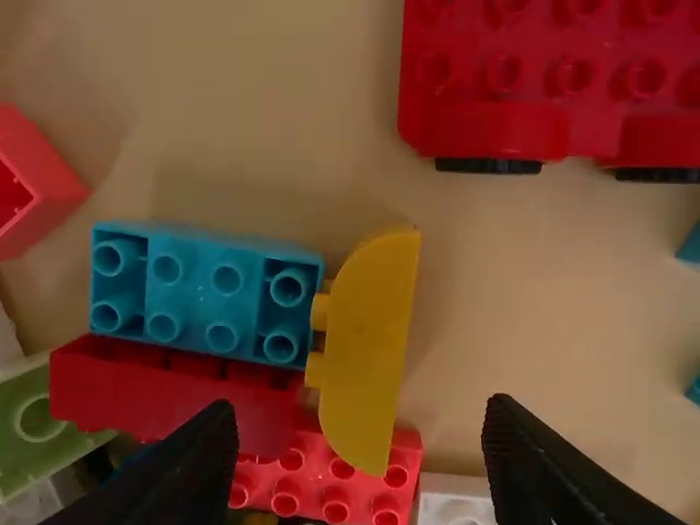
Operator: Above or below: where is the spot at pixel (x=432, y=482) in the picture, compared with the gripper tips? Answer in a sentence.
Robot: In the picture, the spot at pixel (x=432, y=482) is below the gripper tips.
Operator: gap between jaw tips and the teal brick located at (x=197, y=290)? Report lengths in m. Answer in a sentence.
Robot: The teal brick located at (x=197, y=290) is 0.057 meters away.
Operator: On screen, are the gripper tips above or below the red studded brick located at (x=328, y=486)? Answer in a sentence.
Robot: The gripper tips appear above the red studded brick located at (x=328, y=486) in the frame.
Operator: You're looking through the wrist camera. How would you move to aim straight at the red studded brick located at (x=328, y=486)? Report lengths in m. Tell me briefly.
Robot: 0.010 meters to the left and 0.051 meters down.
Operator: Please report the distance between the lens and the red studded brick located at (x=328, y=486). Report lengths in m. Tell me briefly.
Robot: 0.137 meters, roughly.
